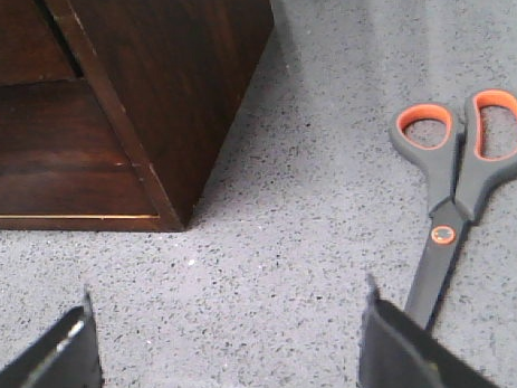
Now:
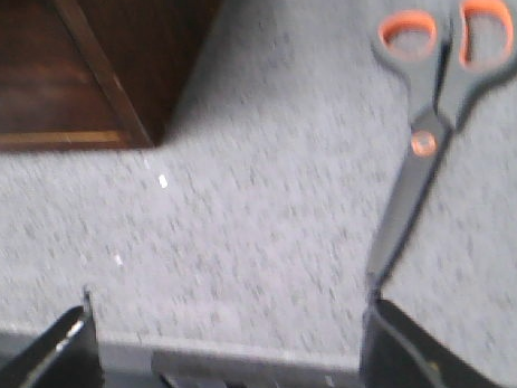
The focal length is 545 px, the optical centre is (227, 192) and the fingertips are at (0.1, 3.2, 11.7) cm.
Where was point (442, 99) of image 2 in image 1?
[459, 190]
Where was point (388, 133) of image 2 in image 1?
[408, 222]
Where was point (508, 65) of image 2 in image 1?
out of view
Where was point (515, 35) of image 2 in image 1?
out of view
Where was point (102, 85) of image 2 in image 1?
[135, 167]
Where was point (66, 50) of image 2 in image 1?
[104, 138]
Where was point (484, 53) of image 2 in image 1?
[498, 146]
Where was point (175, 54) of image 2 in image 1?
[204, 139]
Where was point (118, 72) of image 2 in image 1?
[152, 157]
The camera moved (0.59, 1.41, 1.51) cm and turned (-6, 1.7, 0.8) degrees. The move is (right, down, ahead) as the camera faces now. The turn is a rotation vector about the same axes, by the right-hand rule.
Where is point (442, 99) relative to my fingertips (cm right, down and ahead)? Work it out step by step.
Match in image 1: (459, 190)
Lens distortion: small
Corrected for the turn = (459, 190) rotated by (6, -1.7, -0.8) degrees = (441, 130)
Disparity in y = 130 - 99 = 31 px
Pixels from centre = 130 - 192 = -62 px
Depth = (focal length · move down - pixels from centre · move ahead) / disparity = (545 · 1.41 - (-62) · 1.51) / 31 = (768.45 - (-93.62)) / 31 = 862.07 / 31 = 27.8 cm
Right of the camera ≈ 10.8 cm
Down from the camera ≈ -4.7 cm
Offset = (right, down, depth) - fingertips = (10.8, -4.7, 27.8) - (0.1, 3.2, 11.7) = (10.7, -7.9, 16.1) cm
Between the fingers? no
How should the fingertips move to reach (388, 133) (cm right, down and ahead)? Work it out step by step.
Match in image 1: (408, 222)
Lens distortion: small
Corrected for the turn = (408, 222) rotated by (6, -1.7, -0.8) degrees = (390, 162)
Disparity in y = 162 - 133 = 29 px
Pixels from centre = 162 - 192 = -30 px
Depth = (focal length · move down - pixels from centre · move ahead) / disparity = (545 · 1.41 - (-30) · 1.51) / 29 = (768.45 - (-45.3)) / 29 = 813.75 / 29 = 28.1 cm
Right of the camera = (x - centre x) · depth / focal length = (388 - 227) · 28.1 / 545 = 8.3 cm
Down from the camera = (y - centre y) · depth / focal length = (133 - 192) · 28.1 / 545 = -3.0 cm
Offset = (right, down, depth) - fingertips = (8.3, -3.0, 28.1) - (0.1, 3.2, 11.7) = (8.2, -6.2, 16.4) cm
Between the fingers? no
